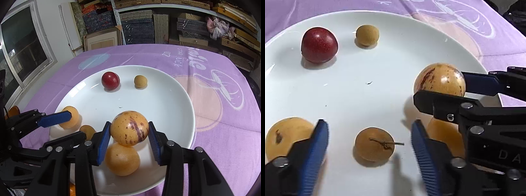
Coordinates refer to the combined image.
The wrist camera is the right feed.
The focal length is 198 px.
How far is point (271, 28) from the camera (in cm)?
28.6
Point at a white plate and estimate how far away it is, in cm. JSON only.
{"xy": [356, 93], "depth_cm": 19.8}
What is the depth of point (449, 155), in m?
0.080
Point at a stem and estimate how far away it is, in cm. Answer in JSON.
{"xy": [385, 144], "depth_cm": 12.9}
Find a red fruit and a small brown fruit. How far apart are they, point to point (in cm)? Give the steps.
Red fruit: pixel (319, 50), depth ≈ 20.1 cm
Small brown fruit: pixel (367, 34), depth ≈ 23.8 cm
Difference across the image ≈ 5.4 cm
Depth difference = 23.8 − 20.1 = 3.7 cm
Total distance = √(difference across the image² + depth difference²) = √(5.4² + 3.7²) = 6.5 cm
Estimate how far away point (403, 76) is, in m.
0.219
